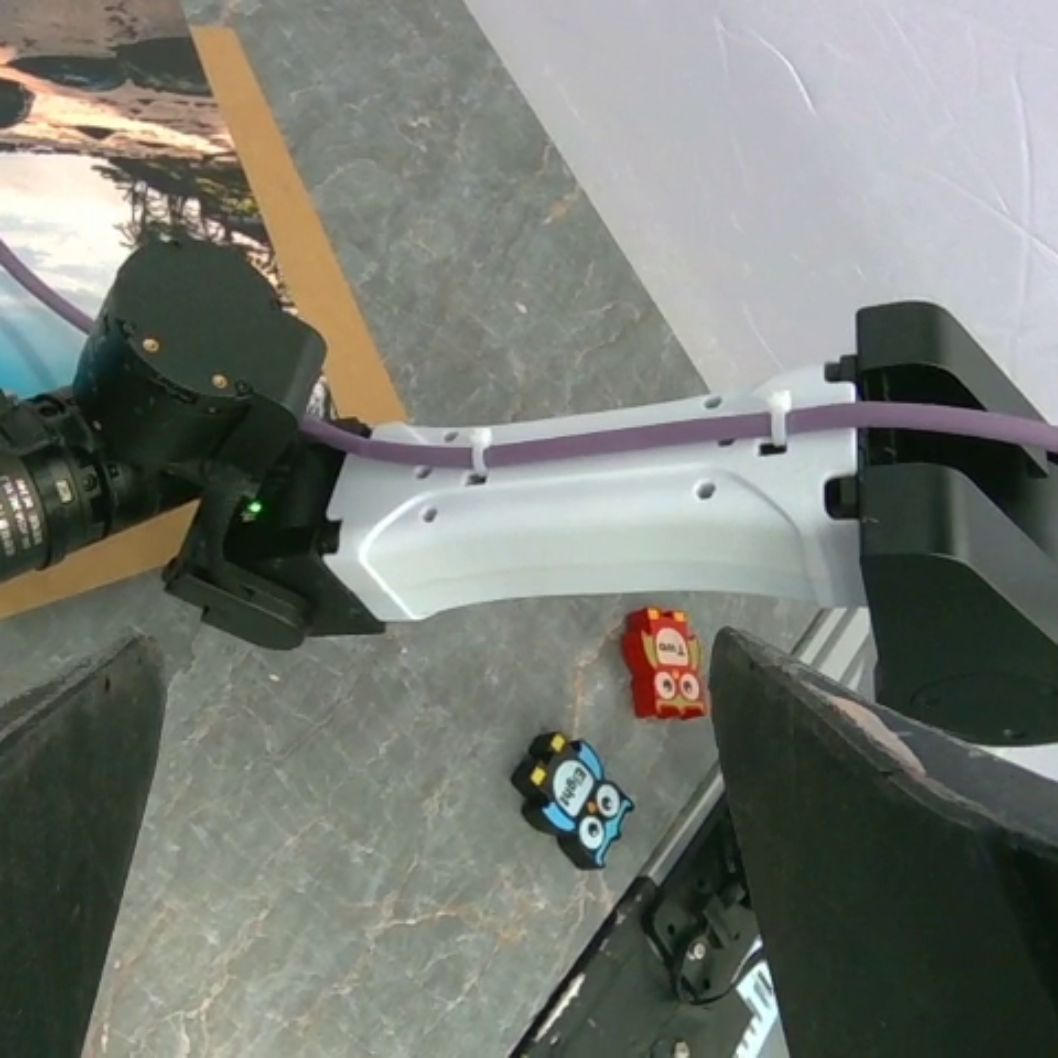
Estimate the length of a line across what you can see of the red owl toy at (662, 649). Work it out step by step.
Physical size ≈ 7.0 cm
Opposite edges: (657, 610), (671, 719)
Size in the image = √((671 - 657)² + (719 - 610)²) = 110 px
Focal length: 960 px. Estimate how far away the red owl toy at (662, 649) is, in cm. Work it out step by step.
Depth = focal length · physical size / size in the image = 960 · 7.0 / 110 = 61.1 cm
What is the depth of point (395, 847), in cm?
47.6
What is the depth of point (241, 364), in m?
0.288
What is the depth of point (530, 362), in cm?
65.4
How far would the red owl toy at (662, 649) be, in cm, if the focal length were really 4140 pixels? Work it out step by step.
Depth = focal length · physical size / size in the image = 4140 · 7.0 / 110 = 263.5 cm
